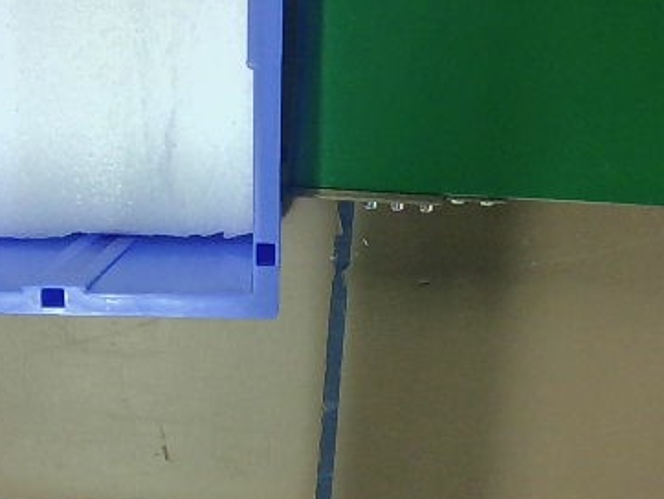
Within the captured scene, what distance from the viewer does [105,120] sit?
461mm

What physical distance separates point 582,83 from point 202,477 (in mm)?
324

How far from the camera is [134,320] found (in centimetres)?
51.7

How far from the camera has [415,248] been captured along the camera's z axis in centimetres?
51.8

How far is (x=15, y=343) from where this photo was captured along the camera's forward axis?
51.6 cm

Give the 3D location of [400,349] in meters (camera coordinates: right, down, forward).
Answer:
(0.042, 0.062, 0.529)

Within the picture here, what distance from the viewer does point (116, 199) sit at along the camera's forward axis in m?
0.47

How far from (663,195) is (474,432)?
7.39 inches

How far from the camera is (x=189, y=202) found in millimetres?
472

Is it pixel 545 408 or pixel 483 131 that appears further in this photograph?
pixel 545 408

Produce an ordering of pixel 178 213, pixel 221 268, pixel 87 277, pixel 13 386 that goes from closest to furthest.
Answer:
pixel 87 277 → pixel 221 268 → pixel 178 213 → pixel 13 386

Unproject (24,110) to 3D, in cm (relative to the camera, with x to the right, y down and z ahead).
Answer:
(-16.9, -7.6, 45.7)

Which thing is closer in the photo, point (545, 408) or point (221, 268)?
point (221, 268)

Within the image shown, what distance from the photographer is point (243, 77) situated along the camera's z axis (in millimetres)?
462

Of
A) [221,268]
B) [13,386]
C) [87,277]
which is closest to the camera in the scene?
[87,277]

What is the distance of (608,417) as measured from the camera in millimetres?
545

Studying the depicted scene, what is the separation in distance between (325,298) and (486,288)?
9.8 centimetres

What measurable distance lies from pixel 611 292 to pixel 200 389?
258 millimetres

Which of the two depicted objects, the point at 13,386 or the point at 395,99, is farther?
the point at 13,386

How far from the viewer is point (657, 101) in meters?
0.44

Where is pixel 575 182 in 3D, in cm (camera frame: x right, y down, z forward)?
(12.2, -3.4, 44.3)

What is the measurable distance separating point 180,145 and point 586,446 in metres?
0.31

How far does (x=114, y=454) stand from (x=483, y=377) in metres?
0.24
